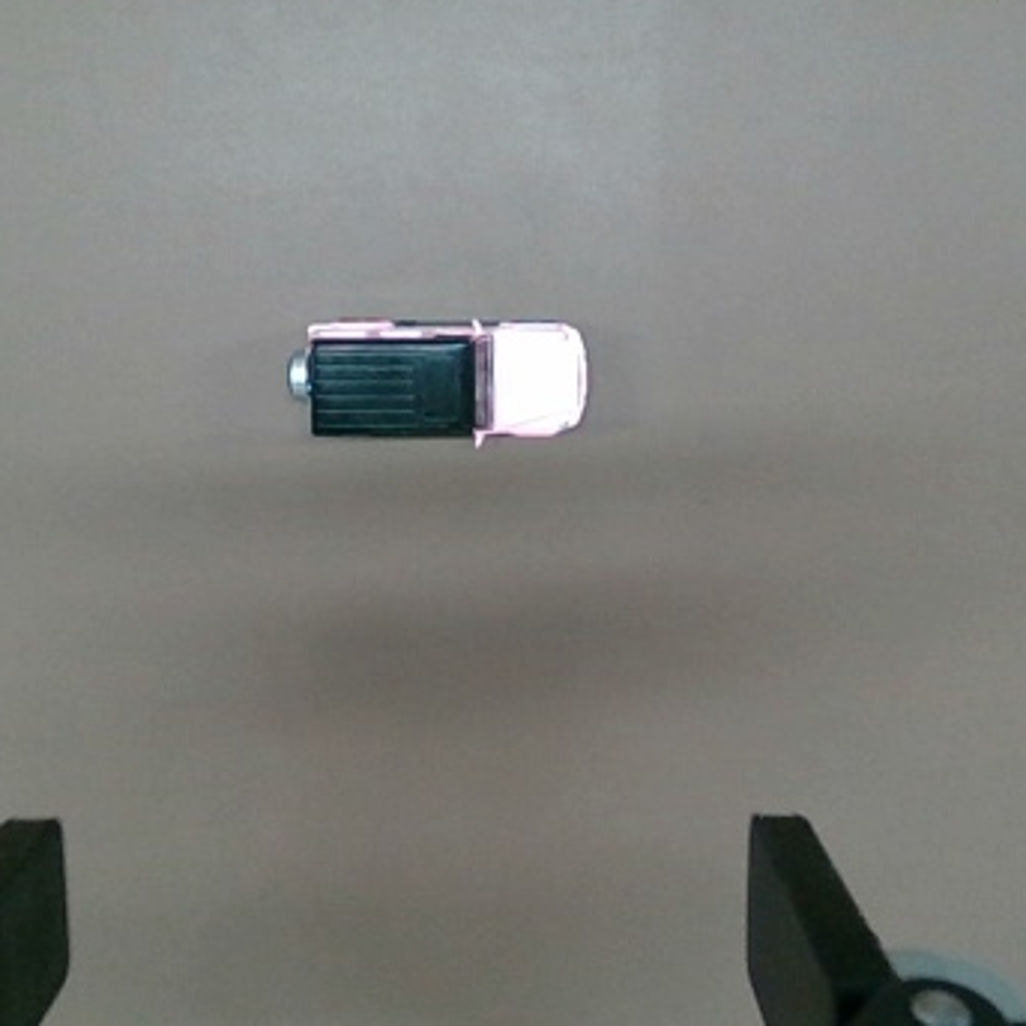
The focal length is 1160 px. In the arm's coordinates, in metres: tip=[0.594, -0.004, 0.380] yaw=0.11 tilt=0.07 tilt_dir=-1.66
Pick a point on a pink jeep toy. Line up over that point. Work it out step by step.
Pink jeep toy: pixel (441, 381)
Spot straight below the gripper: (469, 419)
Offset right in the image: about -0.012 m
Offset up in the image: about 0.017 m
Image right, in the arm's axes = (cos(yaw), sin(yaw)) = (cos(0.11), sin(0.11)) = (0.994, 0.110)
Image up, in the arm's axes = (-sin(yaw), cos(yaw)) = (-0.110, 0.994)
Move = offset right * image right + offset up * image up = -0.012 * (0.994, 0.110) + 0.017 * (-0.110, 0.994) = (-0.014, 0.016) m
Goal = tip + move = (0.594, -0.004) + (-0.014, 0.016) = (0.580, 0.012) m
Distance to move = sqrt((-0.014)^2 + 0.016^2) = 0.021 m
Lined up before moving (within 0.02 m)? 0.021 >= 0.02, so no
